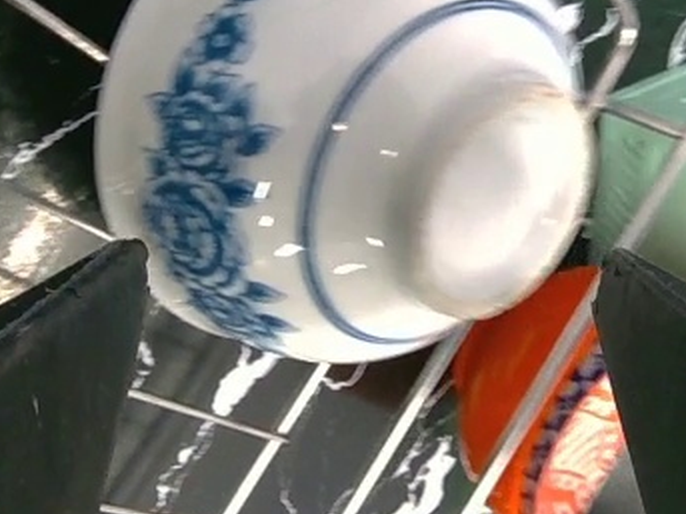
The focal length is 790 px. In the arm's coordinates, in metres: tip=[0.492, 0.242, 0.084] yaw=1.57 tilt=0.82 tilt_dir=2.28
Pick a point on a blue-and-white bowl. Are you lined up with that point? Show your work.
Blue-and-white bowl: pixel (347, 143)
Where the gripper would land if lowered vertically: (364, 264)
Offset right in the picture: about -0.004 m
Offset up in the picture: about 0.025 m
Picture right, in the arm's axes = (cos(yaw), sin(yaw)) = (cos(1.57), sin(1.57)) = (0.001, 1.000)
Picture up, in the arm's axes = (-sin(yaw), cos(yaw)) = (-1.000, 0.001)
Move = offset right * picture right + offset up * picture up = -0.004 * (0.001, 1.000) + 0.025 * (-1.000, 0.001) = (-0.025, -0.004) m
Target = tip + move = (0.492, 0.242) + (-0.025, -0.004) = (0.467, 0.238) m
Distance to move = sqrt((-0.025)^2 + (-0.004)^2) = 0.025 m
Lined up (within 0.02 m)? 0.025 >= 0.02, so no
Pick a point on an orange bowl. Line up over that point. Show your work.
Orange bowl: pixel (501, 355)
Where the gripper would land if lowered vertically: (364, 264)
Offset right in the picture: about 0.096 m
Offset up in the picture: about -0.089 m
Picture right, in the arm's axes = (cos(yaw), sin(yaw)) = (cos(1.57), sin(1.57)) = (0.001, 1.000)
Picture up, in the arm's axes = (-sin(yaw), cos(yaw)) = (-1.000, 0.001)
Move = offset right * picture right + offset up * picture up = 0.096 * (0.001, 1.000) + (-0.089) * (-1.000, 0.001) = (0.089, 0.096) m
Target = tip + move = (0.492, 0.242) + (0.089, 0.096) = (0.581, 0.338) m
Distance to move = sqrt(0.089^2 + 0.096^2) = 0.131 m
Already lined up (within 0.02 m)? 0.131 >= 0.02, so no
